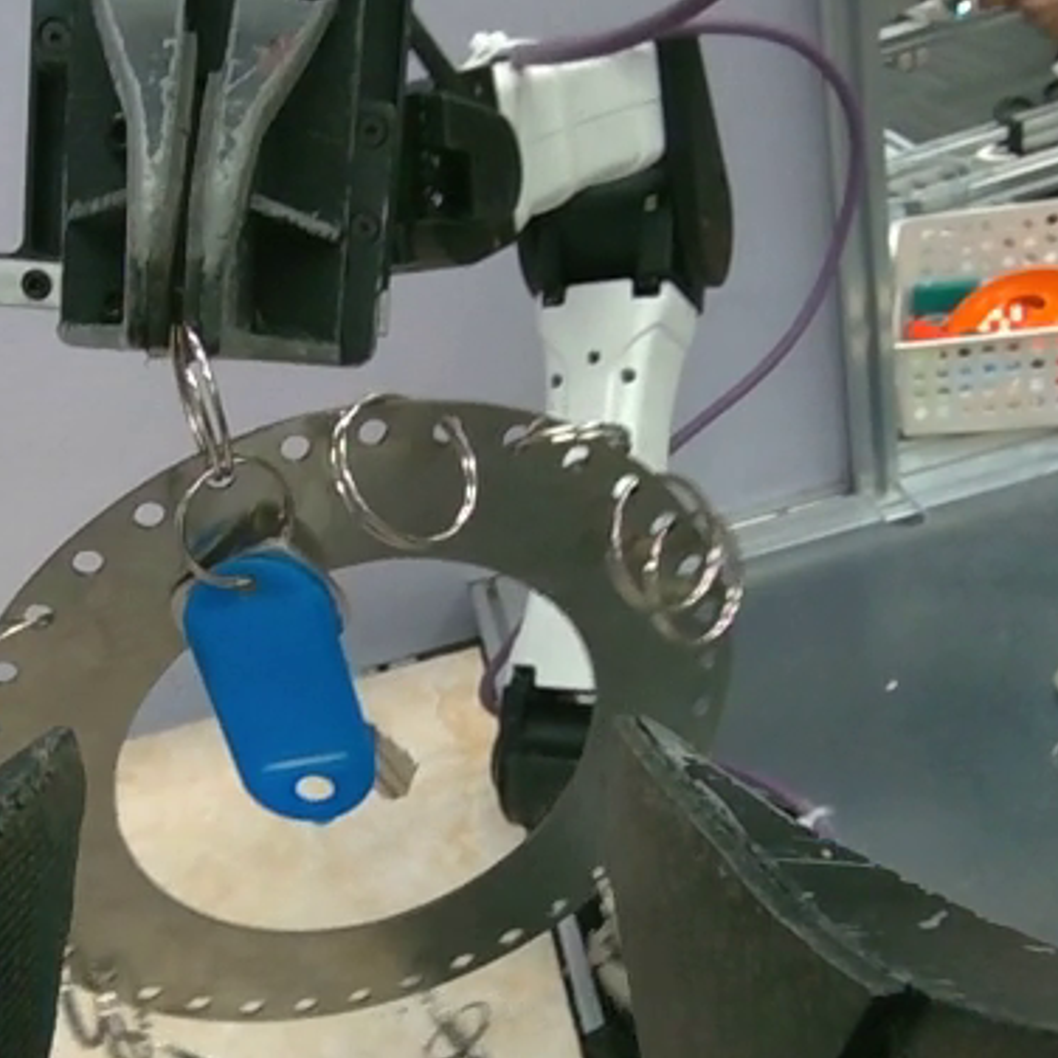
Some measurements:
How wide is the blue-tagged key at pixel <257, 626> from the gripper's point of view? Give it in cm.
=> 2.1 centimetres
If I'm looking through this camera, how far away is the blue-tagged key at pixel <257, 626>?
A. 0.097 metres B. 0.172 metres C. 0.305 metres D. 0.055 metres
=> B
